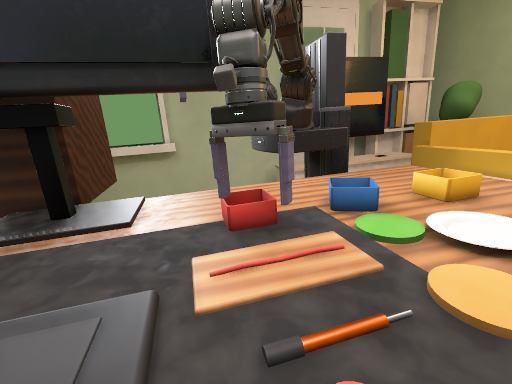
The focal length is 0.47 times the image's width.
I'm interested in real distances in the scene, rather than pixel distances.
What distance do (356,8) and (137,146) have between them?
2854 mm

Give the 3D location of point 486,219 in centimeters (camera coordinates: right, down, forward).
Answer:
(36.2, 4.3, 39.5)

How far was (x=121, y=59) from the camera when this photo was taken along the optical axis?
1.458 feet

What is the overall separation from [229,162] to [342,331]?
2798 millimetres

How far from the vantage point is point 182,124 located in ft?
8.872

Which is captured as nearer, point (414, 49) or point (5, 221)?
point (5, 221)

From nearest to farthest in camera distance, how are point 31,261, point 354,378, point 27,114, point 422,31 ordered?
point 354,378 → point 31,261 → point 27,114 → point 422,31

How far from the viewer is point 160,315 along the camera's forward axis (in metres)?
0.247

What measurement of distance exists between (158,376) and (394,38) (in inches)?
144.96

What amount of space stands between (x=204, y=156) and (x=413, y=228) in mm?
2636

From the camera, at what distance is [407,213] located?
1.541 feet

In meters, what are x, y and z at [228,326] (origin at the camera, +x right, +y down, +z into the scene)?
(-0.025, 0.122, 0.228)

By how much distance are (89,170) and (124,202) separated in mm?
194

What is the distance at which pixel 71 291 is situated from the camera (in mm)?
295

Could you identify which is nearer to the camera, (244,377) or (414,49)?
(244,377)

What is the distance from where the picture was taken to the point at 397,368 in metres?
0.180

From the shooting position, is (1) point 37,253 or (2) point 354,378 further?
(1) point 37,253

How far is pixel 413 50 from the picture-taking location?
122.48 inches

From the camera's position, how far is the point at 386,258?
1.048 feet

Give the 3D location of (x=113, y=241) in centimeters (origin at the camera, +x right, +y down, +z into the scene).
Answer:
(-24.0, 8.3, 42.4)

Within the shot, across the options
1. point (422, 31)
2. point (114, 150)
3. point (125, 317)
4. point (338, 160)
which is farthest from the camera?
point (422, 31)

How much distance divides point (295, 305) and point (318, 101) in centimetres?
103.3

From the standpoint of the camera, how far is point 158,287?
0.292 metres
